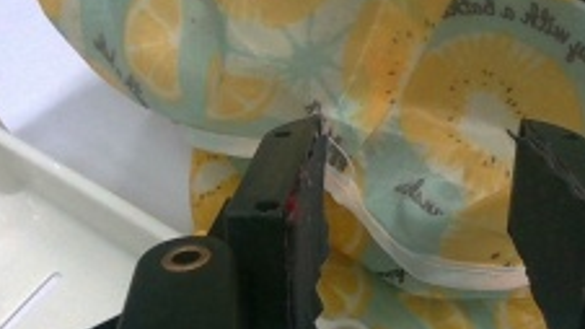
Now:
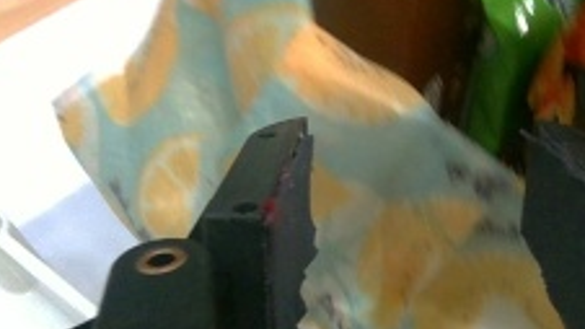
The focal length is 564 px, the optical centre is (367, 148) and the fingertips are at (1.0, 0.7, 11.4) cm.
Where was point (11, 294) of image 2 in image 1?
[5, 193]
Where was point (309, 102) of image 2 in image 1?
out of view
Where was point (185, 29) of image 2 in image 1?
out of view
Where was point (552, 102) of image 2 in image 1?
out of view
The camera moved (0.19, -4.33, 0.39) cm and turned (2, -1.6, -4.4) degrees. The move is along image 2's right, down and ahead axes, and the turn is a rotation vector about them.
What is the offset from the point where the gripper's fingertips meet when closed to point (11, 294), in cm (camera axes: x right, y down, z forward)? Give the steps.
Match in image 1: (5, 193)
Lens distortion: small
Corrected for the turn = (5, 193) rotated by (-2, 1.6, 4.4) degrees = (23, 185)
Disparity in y = 185 − 294 = -109 px
Pixels from centre = 185 − 148 = 37 px
Depth = (focal length × move down − pixels from centre × move ahead) ÷ disparity = (564 × (-4.33) − 37 × 0.39) ÷ (-109) = (-2442.12 − 14.43) ÷ (-109) = -2456.55 ÷ (-109) = 22.5 cm
Right of the camera ≈ -14.4 cm
Down from the camera ≈ 5.9 cm
Offset = (right, down, depth) − fingertips = (-14.4, 5.9, 22.5) − (1.0, 0.7, 11.4) = (-15.4, 5.2, 11.1) cm
Is that point where the fingertips would close? no
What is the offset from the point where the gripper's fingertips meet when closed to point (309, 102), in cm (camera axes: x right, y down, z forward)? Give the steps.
Match in image 1: out of view, so can't triangulate
Estimated depth ≈ 11.9 cm
Right of the camera = (x − centre x) × depth ÷ focal length = (309 − 367) × 11.9 ÷ 564 = -1.2 cm
Down from the camera = (y − centre y) × depth ÷ focal length = (102 − 148) × 11.9 ÷ 564 = -1.0 cm
Offset = (right, down, depth) − fingertips = (-1.2, -1.0, 11.9) − (1.0, 0.7, 11.4) = (-2.2, -1.7, 0.5) cm
Is that point where the fingertips would close? maybe
